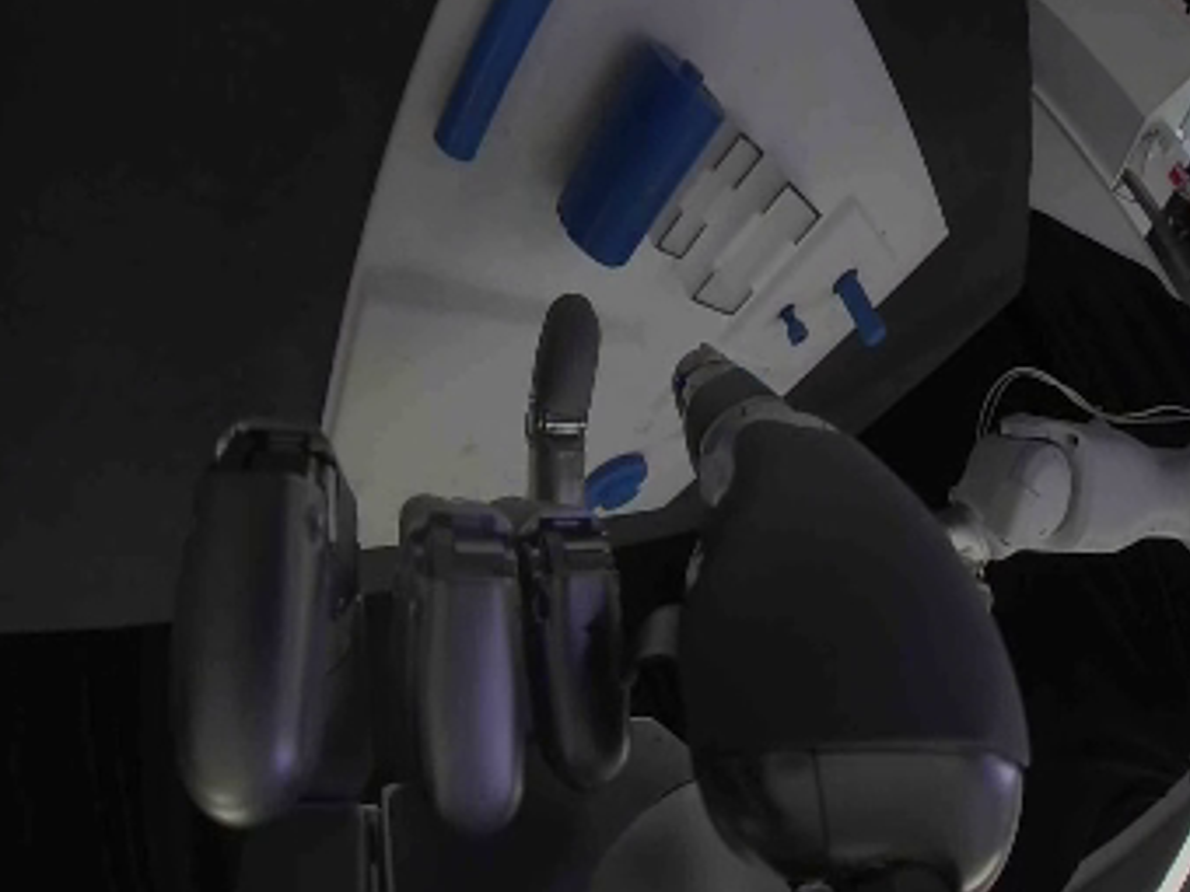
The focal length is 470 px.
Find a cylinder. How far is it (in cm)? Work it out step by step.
Location: (645, 145)
Edge pixels: (575, 243), (691, 68)
Apparent size = sqrt((691 - 575)**2 + (243 - 68)**2) = 210 px
Physical size ~ 6.0 cm
Distance from the camera = focal length * physical size / apparent size = 470 * 6.0 / 210 = 13.4 cm
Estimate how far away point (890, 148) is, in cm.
21.8
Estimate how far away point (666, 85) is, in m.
0.124
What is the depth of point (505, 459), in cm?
27.6
